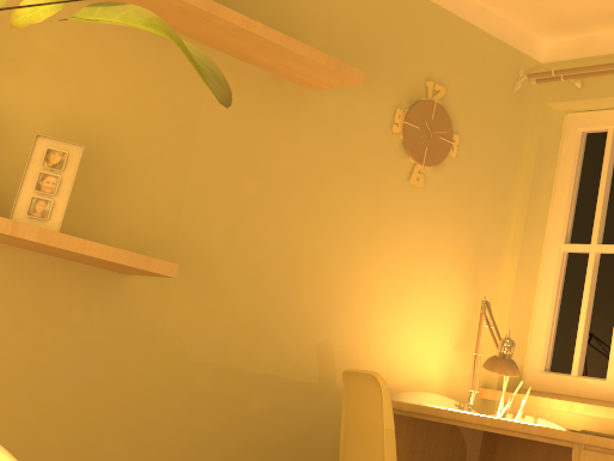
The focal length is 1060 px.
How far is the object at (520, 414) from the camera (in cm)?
407.6
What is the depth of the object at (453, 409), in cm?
390.0
